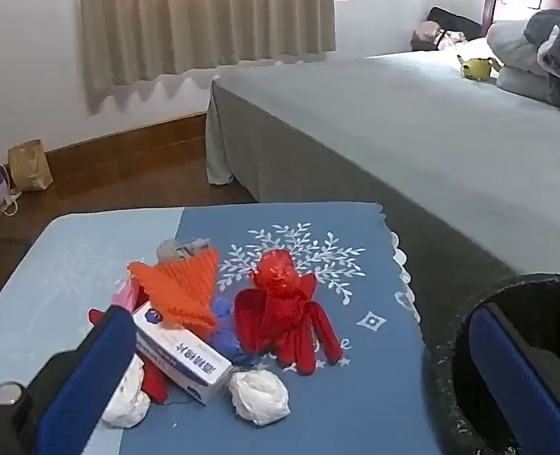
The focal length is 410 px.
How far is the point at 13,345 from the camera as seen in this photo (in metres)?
0.43

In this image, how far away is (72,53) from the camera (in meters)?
1.86

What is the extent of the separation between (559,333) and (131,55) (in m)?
2.21

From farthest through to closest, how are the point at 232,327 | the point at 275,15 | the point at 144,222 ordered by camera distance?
the point at 275,15 > the point at 144,222 > the point at 232,327

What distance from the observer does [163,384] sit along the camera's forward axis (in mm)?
389

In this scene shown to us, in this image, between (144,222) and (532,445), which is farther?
(144,222)

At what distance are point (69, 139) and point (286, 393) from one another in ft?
7.29

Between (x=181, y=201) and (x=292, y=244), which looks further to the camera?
(x=181, y=201)

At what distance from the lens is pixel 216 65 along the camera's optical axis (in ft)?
7.19

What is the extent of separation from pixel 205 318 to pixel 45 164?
2.07 meters

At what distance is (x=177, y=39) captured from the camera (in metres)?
2.02

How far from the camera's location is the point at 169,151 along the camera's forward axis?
7.661 feet

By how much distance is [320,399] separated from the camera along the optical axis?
374mm

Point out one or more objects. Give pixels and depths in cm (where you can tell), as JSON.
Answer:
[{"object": "grey bed", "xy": [500, 156], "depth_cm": 91.0}, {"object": "orange wrapper", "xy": [180, 288]}, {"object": "red crumpled bag", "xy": [282, 308], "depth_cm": 42.1}, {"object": "paper bag", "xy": [30, 166], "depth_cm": 191.0}]

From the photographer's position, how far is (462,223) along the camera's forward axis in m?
0.73

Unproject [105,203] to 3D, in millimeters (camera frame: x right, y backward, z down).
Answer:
(-858, -1863, -105)

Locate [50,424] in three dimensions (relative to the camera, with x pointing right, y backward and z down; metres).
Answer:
(-0.049, -0.069, 0.042)

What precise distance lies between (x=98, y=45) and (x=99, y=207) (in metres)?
0.87
